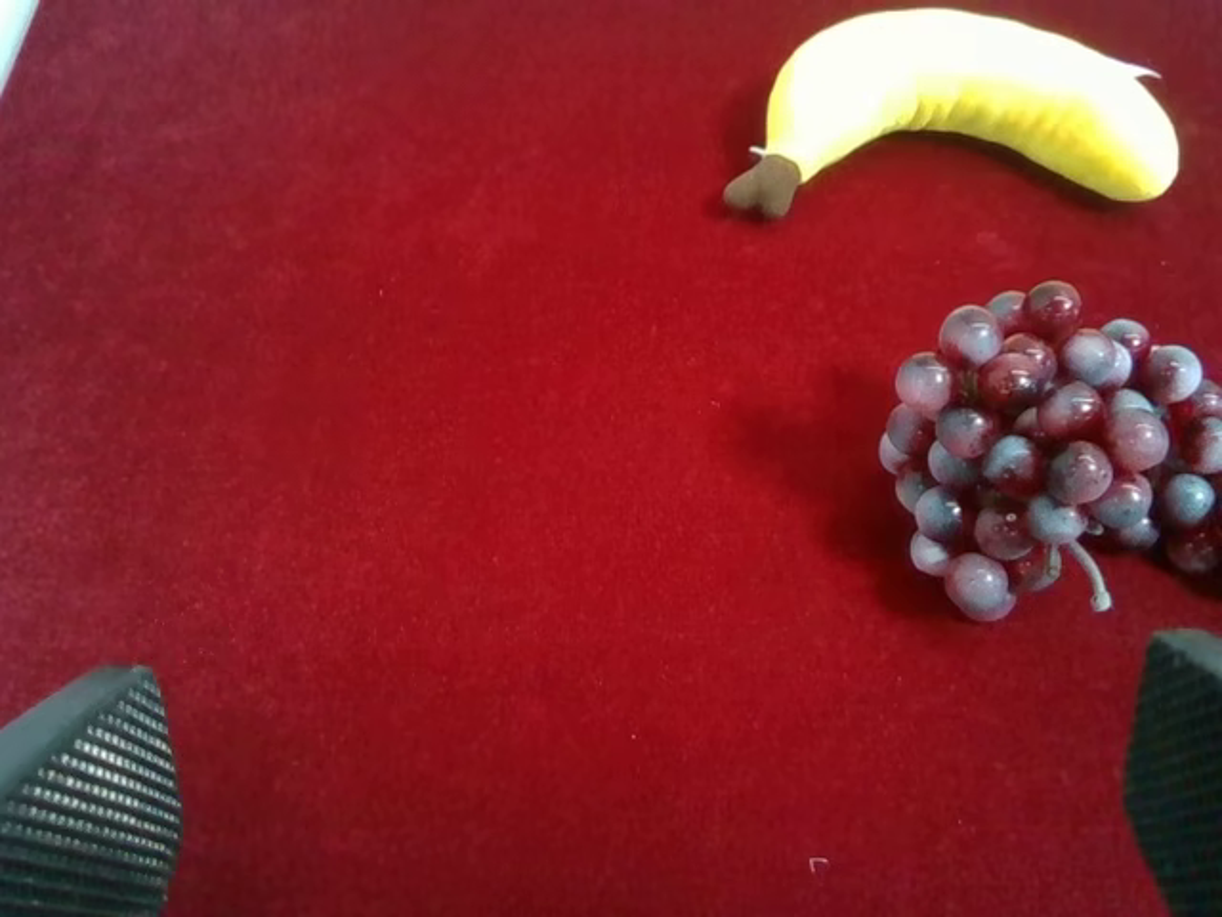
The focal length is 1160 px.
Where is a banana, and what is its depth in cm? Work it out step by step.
Location: (974, 90)
Endpoints: (767, 116), (1156, 99)
Size in the image = √((1156 - 767)² + (116 - 99)²) = 389 px
True size ≈ 15.5 cm
Depth = focal length · true size / size in the image = 1160 · 15.5 / 389 = 46.2 cm
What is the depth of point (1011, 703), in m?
0.372
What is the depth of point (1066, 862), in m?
0.346
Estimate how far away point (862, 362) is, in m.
0.446
